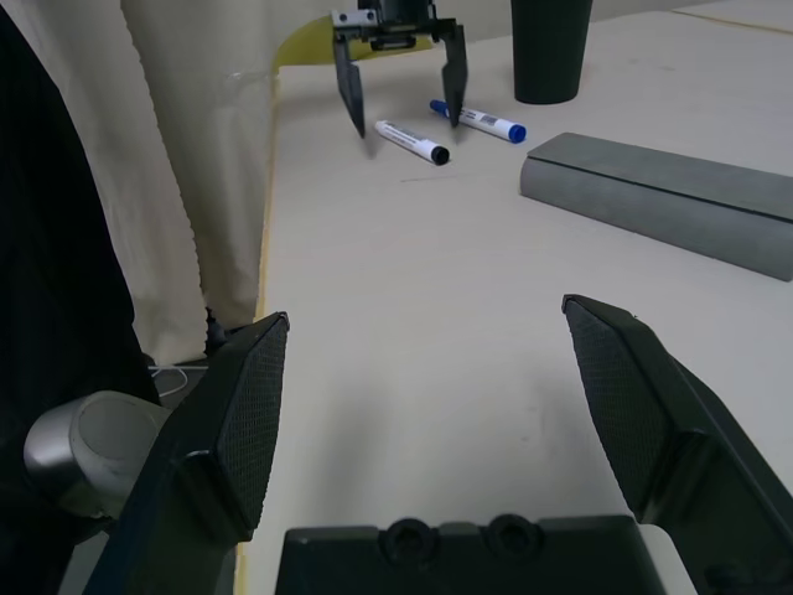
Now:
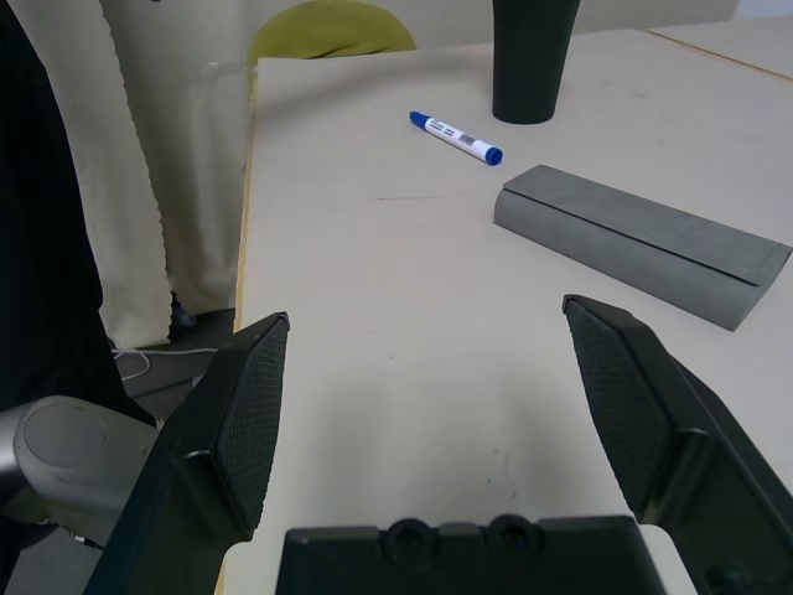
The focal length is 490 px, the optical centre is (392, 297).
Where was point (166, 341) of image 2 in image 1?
[203, 356]
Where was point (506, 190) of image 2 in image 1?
[530, 158]
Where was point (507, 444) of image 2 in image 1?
[545, 401]
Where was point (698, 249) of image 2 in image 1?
[742, 197]
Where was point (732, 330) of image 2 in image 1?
[787, 280]
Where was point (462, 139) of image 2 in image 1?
[484, 120]
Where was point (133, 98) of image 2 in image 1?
[164, 121]
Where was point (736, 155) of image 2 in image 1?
[778, 114]
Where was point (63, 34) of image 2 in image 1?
[98, 63]
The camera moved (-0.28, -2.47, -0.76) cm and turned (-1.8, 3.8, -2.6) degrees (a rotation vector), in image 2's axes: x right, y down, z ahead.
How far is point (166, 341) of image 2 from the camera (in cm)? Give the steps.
In image 1: (203, 356)
Lens distortion: small
With the camera's turn undone = (203, 356) rotated by (1.8, -3.8, 2.6) degrees = (163, 332)
Disparity in y = 332 − 341 = -9 px, too small to triangulate
Estimated depth ≈ 135.4 cm
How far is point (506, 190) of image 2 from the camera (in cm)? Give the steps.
In image 1: (530, 158)
Lens distortion: small
With the camera's turn undone = (530, 158) rotated by (1.8, -3.8, 2.6) degrees = (503, 149)
Disparity in y = 149 − 190 = -41 px
Pixels from centre = 149 − 297 = -148 px
Depth = (focal length × move down − pixels from centre × move ahead) / disparity = (490 × (-2.47) − (-148) × (-0.76)) / (-41) = (-1210.3 − 112.48) / (-41) = -1322.78 / (-41) = 32.3 cm
